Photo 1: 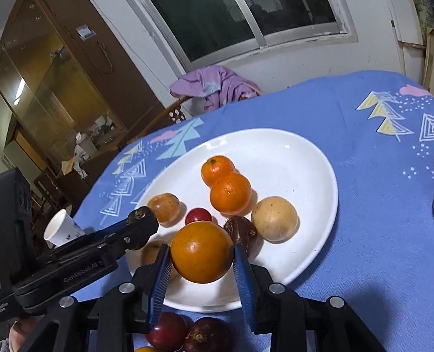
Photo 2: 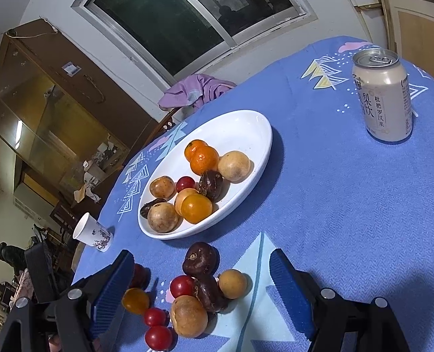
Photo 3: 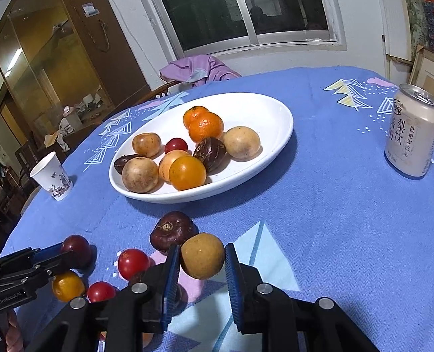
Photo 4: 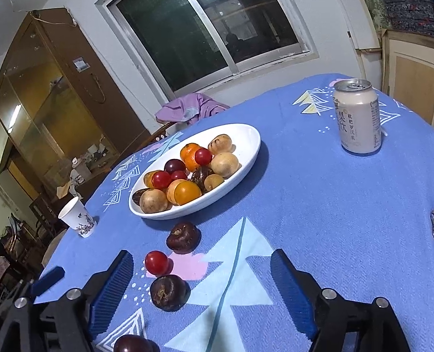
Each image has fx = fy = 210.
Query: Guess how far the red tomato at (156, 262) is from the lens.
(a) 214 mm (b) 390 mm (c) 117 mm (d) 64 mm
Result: (a) 214 mm
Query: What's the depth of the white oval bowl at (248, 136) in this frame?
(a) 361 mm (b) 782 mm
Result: (a) 361 mm
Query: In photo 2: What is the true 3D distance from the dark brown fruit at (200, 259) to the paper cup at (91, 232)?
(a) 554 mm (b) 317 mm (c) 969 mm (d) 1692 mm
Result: (b) 317 mm
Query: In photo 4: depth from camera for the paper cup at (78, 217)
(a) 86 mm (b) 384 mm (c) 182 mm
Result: (b) 384 mm
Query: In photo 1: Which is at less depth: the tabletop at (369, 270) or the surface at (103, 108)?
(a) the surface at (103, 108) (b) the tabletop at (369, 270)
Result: (b) the tabletop at (369, 270)
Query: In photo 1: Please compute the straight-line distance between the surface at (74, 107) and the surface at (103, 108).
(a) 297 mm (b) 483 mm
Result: (a) 297 mm
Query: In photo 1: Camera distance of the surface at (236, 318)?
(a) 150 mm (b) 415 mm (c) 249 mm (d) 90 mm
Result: (a) 150 mm
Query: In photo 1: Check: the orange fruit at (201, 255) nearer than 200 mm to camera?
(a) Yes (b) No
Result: (a) Yes
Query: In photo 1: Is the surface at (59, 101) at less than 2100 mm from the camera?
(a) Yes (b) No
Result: (a) Yes
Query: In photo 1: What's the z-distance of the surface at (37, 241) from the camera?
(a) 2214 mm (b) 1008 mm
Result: (a) 2214 mm
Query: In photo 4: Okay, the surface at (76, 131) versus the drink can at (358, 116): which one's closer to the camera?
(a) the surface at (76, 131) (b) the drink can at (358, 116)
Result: (b) the drink can at (358, 116)
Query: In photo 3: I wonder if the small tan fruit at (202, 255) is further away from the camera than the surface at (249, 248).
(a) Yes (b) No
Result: (b) No
